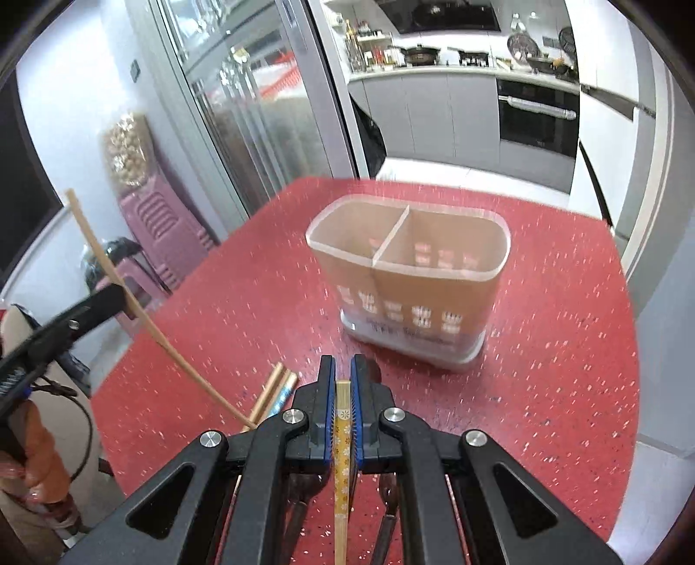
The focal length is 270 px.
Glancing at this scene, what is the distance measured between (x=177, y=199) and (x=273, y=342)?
4.429 ft

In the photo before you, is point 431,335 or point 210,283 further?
point 210,283

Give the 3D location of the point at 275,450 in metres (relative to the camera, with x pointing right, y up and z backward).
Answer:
(-0.015, -0.036, -0.054)

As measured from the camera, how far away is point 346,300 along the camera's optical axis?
0.245 metres

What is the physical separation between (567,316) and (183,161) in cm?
137.8

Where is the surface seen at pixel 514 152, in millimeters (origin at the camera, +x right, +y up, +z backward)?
(1161, 961, -1301)

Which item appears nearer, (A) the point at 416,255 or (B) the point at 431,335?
(B) the point at 431,335

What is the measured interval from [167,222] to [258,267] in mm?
1160

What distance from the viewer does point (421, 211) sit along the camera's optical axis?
0.696 feet

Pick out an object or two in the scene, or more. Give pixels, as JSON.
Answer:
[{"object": "yellow patterned chopstick", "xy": [342, 439]}]

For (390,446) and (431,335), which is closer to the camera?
(390,446)

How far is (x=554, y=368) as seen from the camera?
19.1 cm

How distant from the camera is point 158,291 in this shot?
4.188 feet

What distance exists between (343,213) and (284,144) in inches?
26.23

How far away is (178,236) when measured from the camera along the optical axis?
1252mm

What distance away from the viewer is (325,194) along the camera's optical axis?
548 millimetres

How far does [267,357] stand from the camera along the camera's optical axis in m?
0.294

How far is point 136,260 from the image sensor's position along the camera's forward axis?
1.146 metres
